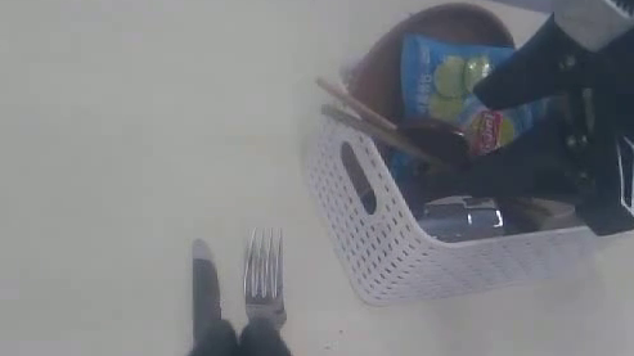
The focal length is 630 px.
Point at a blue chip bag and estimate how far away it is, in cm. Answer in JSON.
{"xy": [441, 73], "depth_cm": 40.2}
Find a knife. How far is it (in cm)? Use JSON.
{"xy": [203, 273], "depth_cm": 40.2}
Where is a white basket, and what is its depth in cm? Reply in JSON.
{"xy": [395, 262], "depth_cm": 37.2}
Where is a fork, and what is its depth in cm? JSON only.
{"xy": [264, 253], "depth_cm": 42.7}
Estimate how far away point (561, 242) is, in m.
0.395
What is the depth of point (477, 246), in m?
0.353
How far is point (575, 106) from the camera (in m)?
0.297
